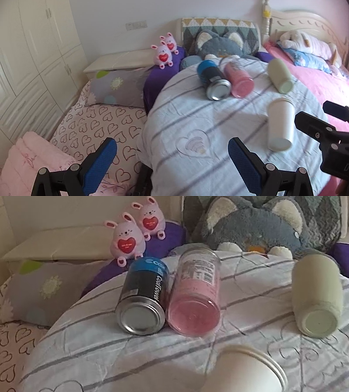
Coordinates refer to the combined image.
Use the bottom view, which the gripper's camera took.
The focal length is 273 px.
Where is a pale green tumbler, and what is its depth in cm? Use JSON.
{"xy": [316, 293], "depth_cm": 30.8}
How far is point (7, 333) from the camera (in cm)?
111.0
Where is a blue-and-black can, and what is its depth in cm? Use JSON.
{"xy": [142, 297], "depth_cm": 33.2}
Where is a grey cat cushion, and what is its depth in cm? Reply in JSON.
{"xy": [254, 223], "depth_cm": 89.9}
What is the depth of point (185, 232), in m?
1.110
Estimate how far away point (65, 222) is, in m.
1.589
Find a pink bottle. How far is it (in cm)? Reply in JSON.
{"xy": [195, 293], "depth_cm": 32.1}
